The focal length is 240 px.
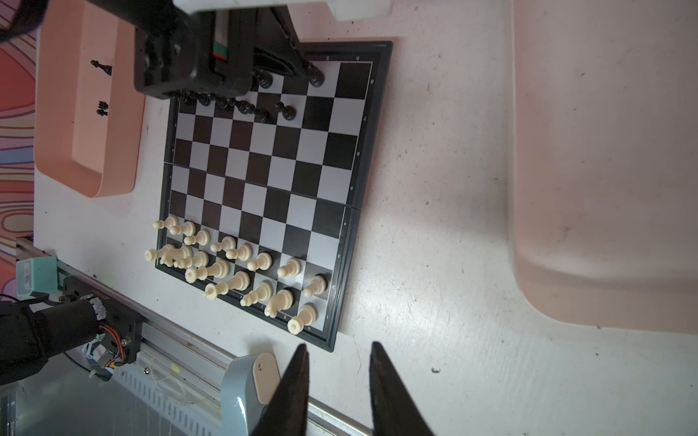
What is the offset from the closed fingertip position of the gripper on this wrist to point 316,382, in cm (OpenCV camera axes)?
(-2.0, 11.0, 15.8)

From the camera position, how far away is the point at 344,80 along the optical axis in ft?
0.674

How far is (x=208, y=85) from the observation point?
0.113m

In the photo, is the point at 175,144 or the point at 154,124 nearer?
the point at 175,144

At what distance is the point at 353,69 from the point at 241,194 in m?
0.153

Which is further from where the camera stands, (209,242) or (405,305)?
(209,242)

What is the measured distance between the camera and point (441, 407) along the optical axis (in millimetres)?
208

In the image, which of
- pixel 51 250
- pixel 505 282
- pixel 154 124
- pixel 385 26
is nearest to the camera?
pixel 505 282

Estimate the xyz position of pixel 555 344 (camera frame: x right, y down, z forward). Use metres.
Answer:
(0.159, 0.086, 0.177)

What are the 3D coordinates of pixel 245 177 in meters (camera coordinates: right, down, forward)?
(-0.093, -0.038, 0.249)

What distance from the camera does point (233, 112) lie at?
251 millimetres

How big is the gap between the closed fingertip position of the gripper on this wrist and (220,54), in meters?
0.133

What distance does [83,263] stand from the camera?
412 mm

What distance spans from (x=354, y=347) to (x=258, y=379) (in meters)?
0.101

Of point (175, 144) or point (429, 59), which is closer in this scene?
point (429, 59)

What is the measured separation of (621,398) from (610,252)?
93 mm

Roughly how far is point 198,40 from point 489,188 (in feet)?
0.660

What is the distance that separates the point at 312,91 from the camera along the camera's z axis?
0.217 metres

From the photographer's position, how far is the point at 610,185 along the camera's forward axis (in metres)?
0.160

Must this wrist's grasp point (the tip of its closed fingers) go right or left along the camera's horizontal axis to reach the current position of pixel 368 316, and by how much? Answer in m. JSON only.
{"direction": "right", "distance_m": 0.030}

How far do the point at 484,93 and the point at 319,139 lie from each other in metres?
0.134

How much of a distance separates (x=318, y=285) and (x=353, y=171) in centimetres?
9.7

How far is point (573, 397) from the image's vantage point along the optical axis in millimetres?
174

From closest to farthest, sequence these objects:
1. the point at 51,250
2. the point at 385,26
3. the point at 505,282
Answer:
the point at 505,282 → the point at 385,26 → the point at 51,250

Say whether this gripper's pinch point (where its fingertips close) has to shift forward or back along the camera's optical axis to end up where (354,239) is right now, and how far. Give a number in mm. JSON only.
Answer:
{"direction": "forward", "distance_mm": 114}

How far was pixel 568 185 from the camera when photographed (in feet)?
0.550

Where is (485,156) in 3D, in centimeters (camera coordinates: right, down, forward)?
(11.4, -4.4, 18.7)
